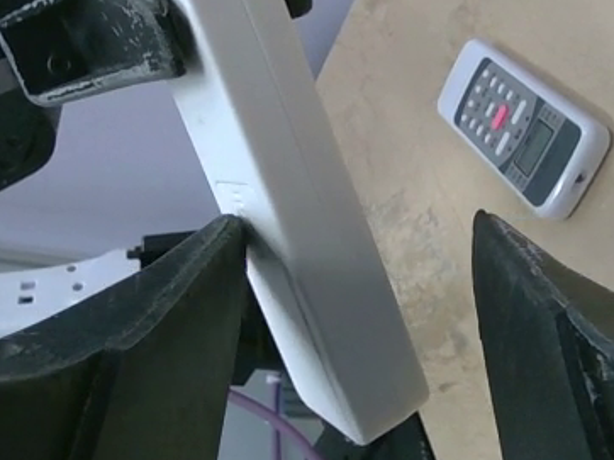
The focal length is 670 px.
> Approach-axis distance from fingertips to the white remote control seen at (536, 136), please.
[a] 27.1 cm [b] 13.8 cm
b
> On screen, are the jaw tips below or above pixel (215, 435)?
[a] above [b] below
a
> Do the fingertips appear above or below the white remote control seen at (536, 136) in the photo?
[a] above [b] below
b
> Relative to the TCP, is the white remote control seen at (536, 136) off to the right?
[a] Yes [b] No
a
